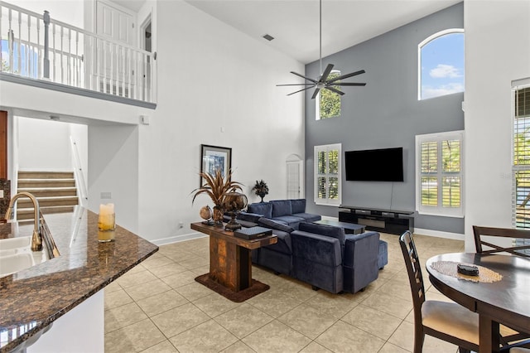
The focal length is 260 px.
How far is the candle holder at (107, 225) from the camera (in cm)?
155.6
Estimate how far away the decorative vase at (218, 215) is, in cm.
341.1
